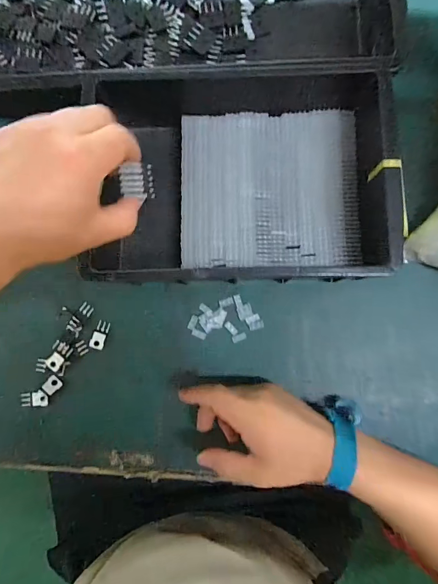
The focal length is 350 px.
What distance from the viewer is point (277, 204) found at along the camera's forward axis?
1.221 feet

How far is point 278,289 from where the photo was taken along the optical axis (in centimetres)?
38.7

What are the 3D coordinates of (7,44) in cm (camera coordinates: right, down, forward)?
(-25.7, -30.0, 42.2)

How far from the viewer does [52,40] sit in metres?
0.415

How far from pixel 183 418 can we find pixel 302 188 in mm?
280

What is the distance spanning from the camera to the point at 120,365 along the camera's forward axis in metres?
0.391

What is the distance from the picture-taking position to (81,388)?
1.277 feet

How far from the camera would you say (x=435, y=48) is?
370 millimetres

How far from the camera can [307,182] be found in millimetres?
373

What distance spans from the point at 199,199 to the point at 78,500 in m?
0.472

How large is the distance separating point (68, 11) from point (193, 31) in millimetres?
155

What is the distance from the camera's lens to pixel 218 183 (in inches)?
14.71

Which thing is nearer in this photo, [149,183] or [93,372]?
[149,183]

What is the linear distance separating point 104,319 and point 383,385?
316mm

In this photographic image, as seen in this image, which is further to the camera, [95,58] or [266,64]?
[95,58]

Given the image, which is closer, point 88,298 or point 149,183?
point 149,183

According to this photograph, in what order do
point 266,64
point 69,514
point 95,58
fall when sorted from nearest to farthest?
point 266,64, point 95,58, point 69,514

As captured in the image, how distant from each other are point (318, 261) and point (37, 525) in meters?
0.513

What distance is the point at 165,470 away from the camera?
37.5 cm

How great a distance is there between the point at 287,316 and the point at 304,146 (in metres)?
0.187

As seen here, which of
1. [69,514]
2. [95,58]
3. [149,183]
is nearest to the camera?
[149,183]

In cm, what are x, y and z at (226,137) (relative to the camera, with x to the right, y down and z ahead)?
(0.8, -16.7, 37.7)

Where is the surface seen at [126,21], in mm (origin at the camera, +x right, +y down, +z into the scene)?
(-110, -324, 416)
